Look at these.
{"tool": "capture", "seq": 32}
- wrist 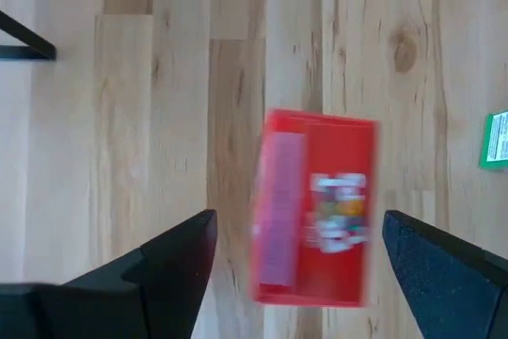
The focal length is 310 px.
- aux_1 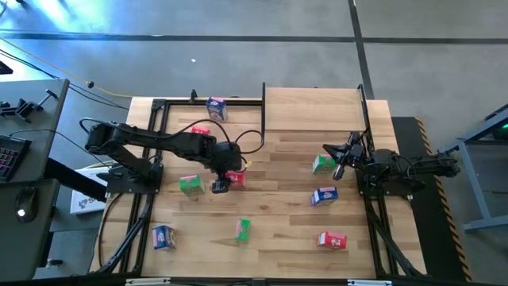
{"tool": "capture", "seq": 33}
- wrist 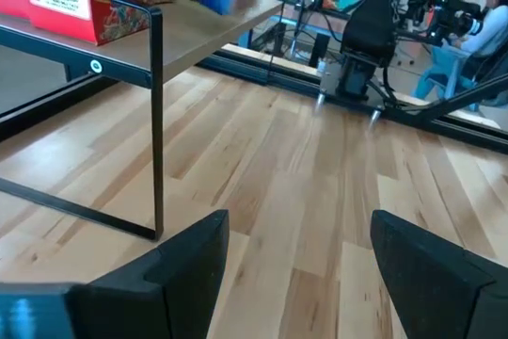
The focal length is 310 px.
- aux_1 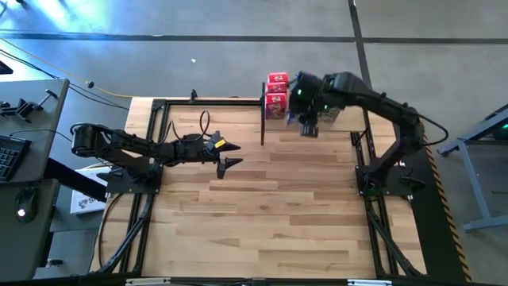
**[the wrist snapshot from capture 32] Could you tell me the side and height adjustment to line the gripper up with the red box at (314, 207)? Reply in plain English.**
Correction is 0.003 m right and 0.006 m up.

